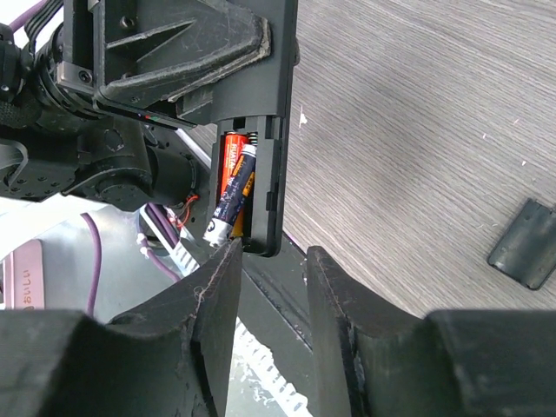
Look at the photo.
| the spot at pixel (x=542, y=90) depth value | 27.2 cm |
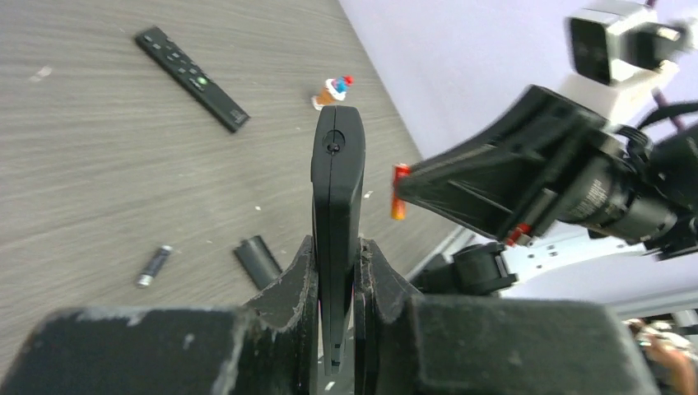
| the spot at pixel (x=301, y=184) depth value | 51.2 cm |
